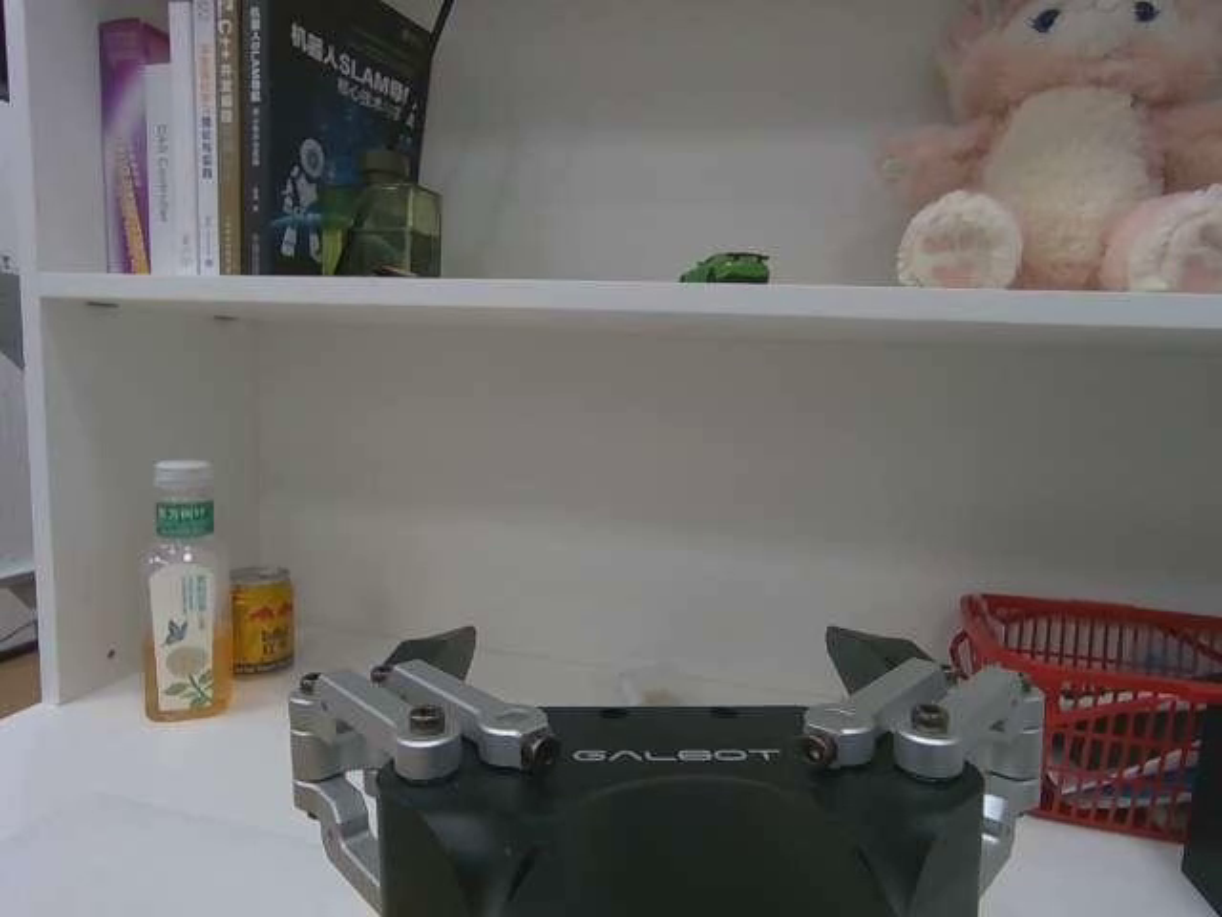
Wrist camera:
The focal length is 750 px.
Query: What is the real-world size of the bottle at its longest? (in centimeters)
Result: 20.5
